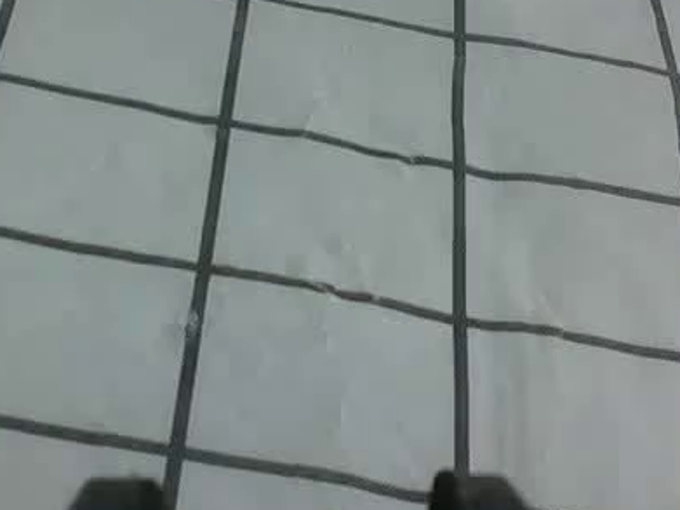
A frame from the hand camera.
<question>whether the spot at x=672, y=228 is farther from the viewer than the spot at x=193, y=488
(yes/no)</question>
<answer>Yes</answer>
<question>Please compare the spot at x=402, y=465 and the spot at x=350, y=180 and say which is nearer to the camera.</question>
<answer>The spot at x=402, y=465 is in front.</answer>
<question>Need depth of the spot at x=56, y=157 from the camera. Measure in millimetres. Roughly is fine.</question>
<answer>323 millimeters or so.</answer>
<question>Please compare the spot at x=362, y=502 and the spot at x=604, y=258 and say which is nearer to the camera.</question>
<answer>Looks like the spot at x=362, y=502.</answer>
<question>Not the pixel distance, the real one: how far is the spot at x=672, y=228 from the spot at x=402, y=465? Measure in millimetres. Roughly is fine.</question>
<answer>Straight line: 95 millimeters.</answer>
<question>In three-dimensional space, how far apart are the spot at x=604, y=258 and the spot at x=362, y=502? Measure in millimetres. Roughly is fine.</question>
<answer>The distance is about 87 millimeters.</answer>
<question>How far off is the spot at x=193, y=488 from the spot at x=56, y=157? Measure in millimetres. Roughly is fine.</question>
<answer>Roughly 83 millimeters in a straight line.</answer>
